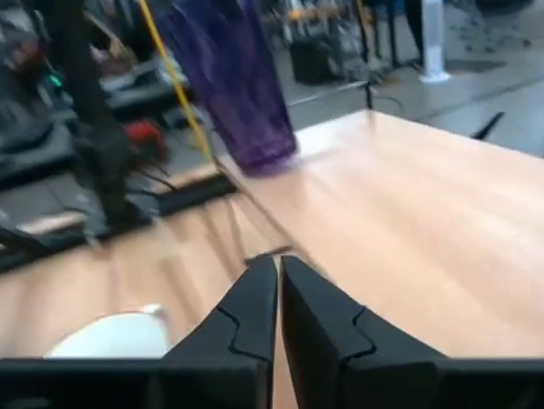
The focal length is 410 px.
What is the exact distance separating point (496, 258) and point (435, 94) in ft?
12.11

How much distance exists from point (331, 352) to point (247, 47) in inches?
13.01

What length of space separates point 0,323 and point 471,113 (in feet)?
10.35

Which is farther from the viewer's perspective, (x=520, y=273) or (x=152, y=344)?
(x=152, y=344)

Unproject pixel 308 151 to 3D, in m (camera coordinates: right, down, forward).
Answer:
(0.036, -0.053, 0.414)

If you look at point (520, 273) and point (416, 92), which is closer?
point (520, 273)

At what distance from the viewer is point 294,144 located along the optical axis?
15.90 inches

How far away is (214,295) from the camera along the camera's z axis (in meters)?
0.47

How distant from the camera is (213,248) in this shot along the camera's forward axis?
1.859 ft

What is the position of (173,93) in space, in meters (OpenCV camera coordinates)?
(-0.250, -0.278, 1.013)

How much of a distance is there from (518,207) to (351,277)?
11.9 cm

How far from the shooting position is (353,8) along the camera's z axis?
4.26 meters

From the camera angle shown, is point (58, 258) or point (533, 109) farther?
point (533, 109)

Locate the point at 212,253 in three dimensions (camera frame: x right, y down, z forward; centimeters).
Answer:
(-8.2, 6.6, 55.7)

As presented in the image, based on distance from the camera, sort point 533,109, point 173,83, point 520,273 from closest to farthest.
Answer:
1. point 520,273
2. point 173,83
3. point 533,109

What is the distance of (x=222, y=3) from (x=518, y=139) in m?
2.58

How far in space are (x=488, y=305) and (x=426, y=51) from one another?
14.198 feet

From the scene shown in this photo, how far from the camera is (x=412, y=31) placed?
4.19m

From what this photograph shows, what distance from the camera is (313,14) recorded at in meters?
4.30

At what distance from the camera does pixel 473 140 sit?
0.37 m

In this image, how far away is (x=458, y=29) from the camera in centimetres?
443.5

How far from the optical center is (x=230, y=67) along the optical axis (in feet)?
1.18

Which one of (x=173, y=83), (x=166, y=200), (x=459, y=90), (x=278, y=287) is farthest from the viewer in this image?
(x=459, y=90)
